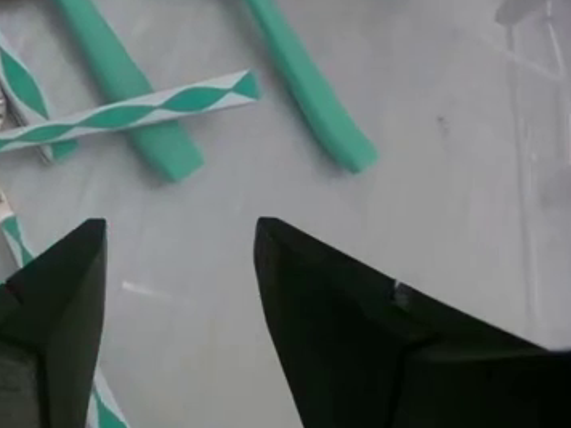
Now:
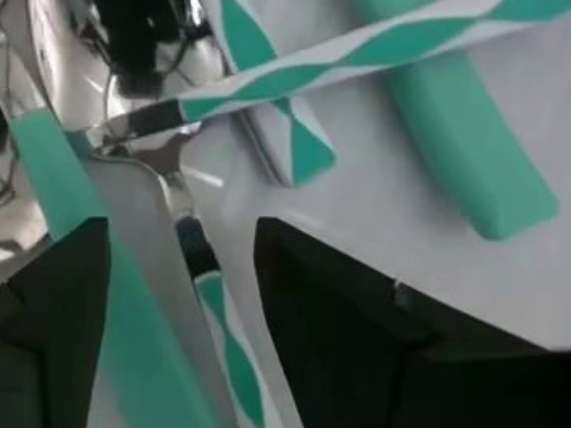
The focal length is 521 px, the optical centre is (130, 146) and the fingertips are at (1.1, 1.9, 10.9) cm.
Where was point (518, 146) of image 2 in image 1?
[181, 136]
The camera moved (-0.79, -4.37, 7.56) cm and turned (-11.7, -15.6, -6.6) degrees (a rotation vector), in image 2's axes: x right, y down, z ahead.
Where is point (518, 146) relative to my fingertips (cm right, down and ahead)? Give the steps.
Match in image 1: (181, 136)
Lens distortion: small
Corrected for the turn = (181, 136) rotated by (11.7, 15.6, 6.6) degrees = (343, 38)
Disparity in x = 343 - 518 = -175 px
Pixels from centre = 343 - 130 = 213 px
Depth = (focal length * move right - pixels from centre * move ahead) / disparity = (521 * (-0.79) - 213 * 7.56) / (-175) = (-411.59 - 1610.28) / (-175) = -2021.87 / (-175) = 11.6 cm
Right of the camera = (x - centre x) * depth / focal length = (518 - 130) * 11.6 / 521 = 8.6 cm
Down from the camera = (y - centre y) * depth / focal length = (146 - 146) * 11.6 / 521 = 0.0 cm
From the fingertips = (right, down, depth) - fingertips = (8.6, 0.0, 11.6) - (1.1, 1.9, 10.9) = (7.5, -1.9, 0.7) cm
Between the fingers? no
